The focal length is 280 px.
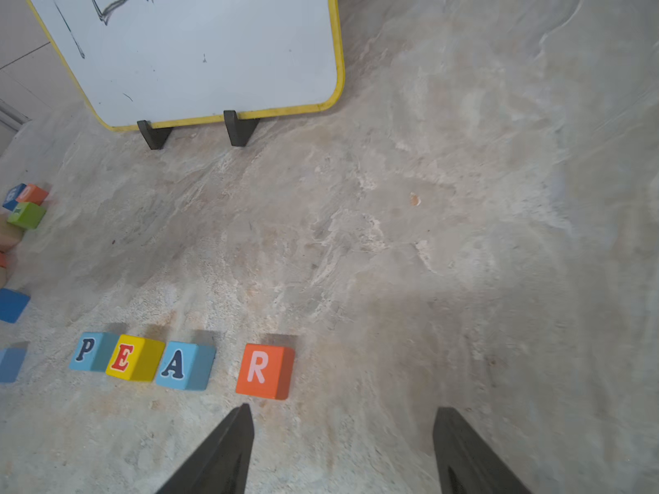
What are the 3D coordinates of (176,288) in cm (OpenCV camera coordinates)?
(-13.8, 3.6, 25.7)

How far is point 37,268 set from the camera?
358 millimetres

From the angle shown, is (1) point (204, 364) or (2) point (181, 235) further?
(2) point (181, 235)

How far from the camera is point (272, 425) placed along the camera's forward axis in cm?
17.5

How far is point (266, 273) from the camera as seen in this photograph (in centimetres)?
22.7

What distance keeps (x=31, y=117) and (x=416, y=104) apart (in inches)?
31.44

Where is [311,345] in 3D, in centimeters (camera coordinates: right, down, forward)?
(-1.2, 6.4, 18.8)

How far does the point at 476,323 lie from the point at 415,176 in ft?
0.365

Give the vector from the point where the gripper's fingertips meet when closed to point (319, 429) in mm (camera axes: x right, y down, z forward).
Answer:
(-11, 48, 71)

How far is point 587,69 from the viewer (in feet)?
0.662

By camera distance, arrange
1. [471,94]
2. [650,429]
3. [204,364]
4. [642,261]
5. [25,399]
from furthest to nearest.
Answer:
[25,399]
[471,94]
[204,364]
[642,261]
[650,429]

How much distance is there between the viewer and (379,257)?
0.649 ft

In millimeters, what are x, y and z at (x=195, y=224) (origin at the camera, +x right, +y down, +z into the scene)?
(-133, -20, 284)

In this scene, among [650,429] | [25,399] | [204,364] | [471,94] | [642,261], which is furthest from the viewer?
[25,399]

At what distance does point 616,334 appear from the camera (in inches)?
5.20

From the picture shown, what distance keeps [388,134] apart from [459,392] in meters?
0.193

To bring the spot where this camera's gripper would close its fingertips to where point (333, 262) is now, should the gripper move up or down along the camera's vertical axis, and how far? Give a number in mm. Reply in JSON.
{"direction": "up", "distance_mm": 44}

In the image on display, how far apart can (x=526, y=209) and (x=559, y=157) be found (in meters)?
0.043

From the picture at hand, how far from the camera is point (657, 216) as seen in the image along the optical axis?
5.80 inches

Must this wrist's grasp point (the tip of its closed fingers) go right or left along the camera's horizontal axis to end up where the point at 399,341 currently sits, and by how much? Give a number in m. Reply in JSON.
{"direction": "right", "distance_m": 0.039}

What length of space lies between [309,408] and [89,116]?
1.952ft

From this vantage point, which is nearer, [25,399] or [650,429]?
[650,429]

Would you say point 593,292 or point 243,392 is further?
point 243,392

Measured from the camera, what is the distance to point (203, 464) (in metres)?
0.065

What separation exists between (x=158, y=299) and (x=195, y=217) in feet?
0.266

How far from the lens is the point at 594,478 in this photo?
11.3cm

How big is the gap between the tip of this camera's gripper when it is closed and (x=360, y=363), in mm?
82
